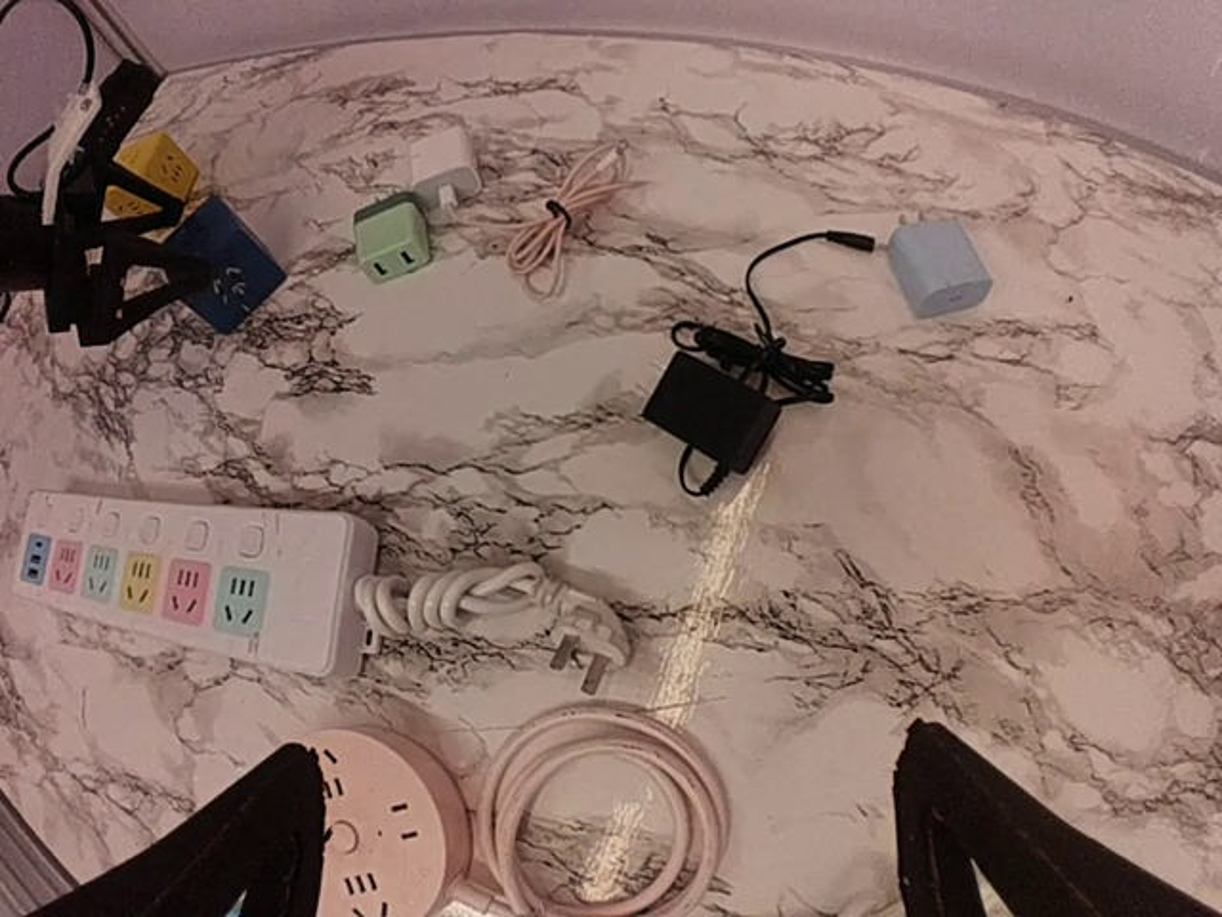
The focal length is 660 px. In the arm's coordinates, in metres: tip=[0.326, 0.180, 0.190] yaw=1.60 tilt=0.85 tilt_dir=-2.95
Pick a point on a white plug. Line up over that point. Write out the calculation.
White plug: pixel (443, 157)
Spot straight below the gripper: (676, 736)
Error right in the image ≈ -0.122 m
Error up in the image ≈ 0.326 m
Image right, in the arm's axes = (cos(yaw), sin(yaw)) = (cos(1.60), sin(1.60)) = (-0.029, 1.000)
Image up, in the arm's axes = (-sin(yaw), cos(yaw)) = (-1.000, -0.029)
Move = error right * image right + error up * image up = -0.122 * (-0.029, 1.000) + 0.326 * (-1.000, -0.029) = (-0.322, -0.131) m
Goal = tip + move = (0.326, 0.180) + (-0.322, -0.131) = (0.004, 0.049) m
Distance to move = sqrt((-0.322)^2 + (-0.131)^2) = 0.348 m
Already lined up (within 0.02 m)? 0.348 >= 0.02, so no
